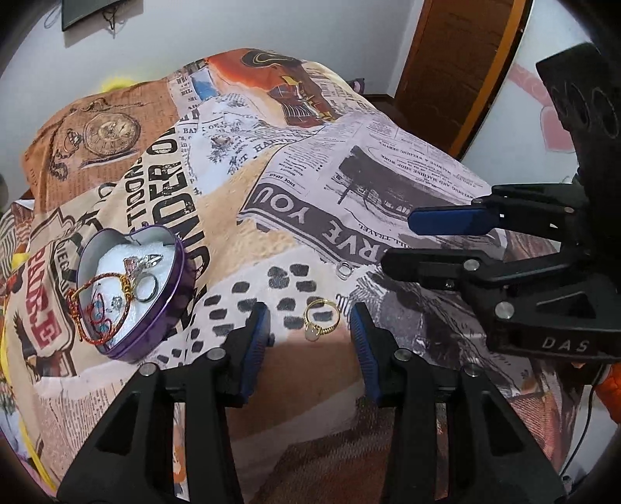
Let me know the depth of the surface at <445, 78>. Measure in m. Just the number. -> 1.204
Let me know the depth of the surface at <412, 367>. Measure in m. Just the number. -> 0.068
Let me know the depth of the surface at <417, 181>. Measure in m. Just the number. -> 0.224
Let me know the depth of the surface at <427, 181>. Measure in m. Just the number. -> 0.224
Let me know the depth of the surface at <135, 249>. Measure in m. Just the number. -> 0.147
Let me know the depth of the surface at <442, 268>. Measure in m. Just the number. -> 0.094
